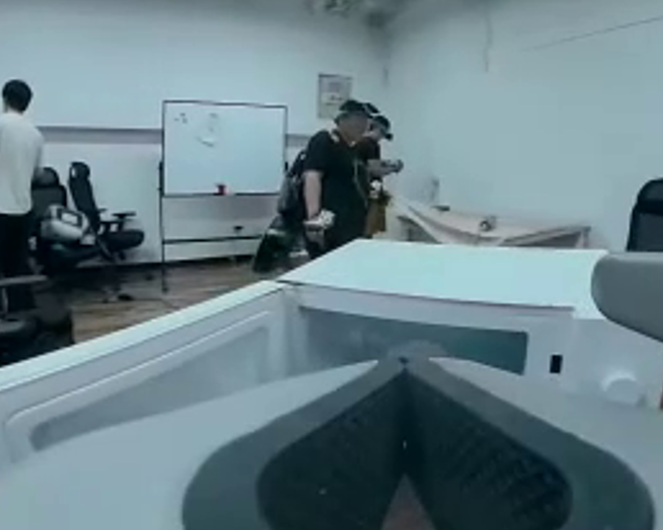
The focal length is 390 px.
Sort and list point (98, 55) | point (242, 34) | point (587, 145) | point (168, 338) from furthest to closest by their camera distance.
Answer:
point (242, 34) → point (98, 55) → point (587, 145) → point (168, 338)

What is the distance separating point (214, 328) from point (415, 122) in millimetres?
4178

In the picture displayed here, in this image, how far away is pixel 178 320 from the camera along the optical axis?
1.270 feet

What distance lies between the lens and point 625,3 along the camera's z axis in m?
1.775

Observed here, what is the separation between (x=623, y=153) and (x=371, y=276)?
257.2 cm

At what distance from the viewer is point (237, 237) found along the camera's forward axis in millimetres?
4330

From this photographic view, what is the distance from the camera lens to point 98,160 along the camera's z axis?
11.872 feet

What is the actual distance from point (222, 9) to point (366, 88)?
197.8 centimetres

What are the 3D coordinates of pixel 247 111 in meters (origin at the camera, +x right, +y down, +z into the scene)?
(-0.858, -1.467, 3.632)

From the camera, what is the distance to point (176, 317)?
39.5cm

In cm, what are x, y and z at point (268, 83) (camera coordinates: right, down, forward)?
(-75.9, -199.0, 405.8)

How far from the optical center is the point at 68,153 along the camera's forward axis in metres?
3.472

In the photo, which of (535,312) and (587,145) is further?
(587,145)

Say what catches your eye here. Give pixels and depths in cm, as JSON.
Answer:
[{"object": "open door", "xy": [129, 379], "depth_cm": 33.2}]

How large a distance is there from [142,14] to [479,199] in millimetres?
3864

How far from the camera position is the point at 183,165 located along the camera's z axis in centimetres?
353.5

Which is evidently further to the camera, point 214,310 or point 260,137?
point 260,137

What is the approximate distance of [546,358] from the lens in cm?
38.1
